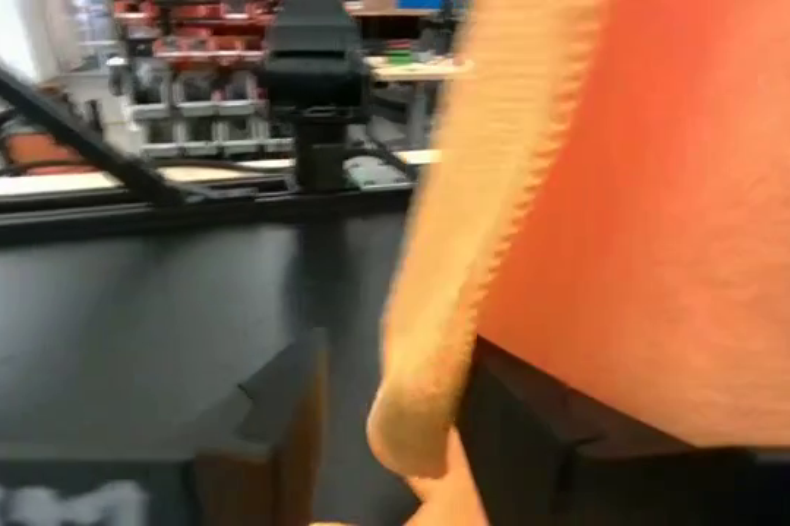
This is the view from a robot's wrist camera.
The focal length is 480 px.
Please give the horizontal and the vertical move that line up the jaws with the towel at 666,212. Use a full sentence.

To line the gripper up with the towel at 666,212, it should move 4.3 cm right and 3.7 cm up.

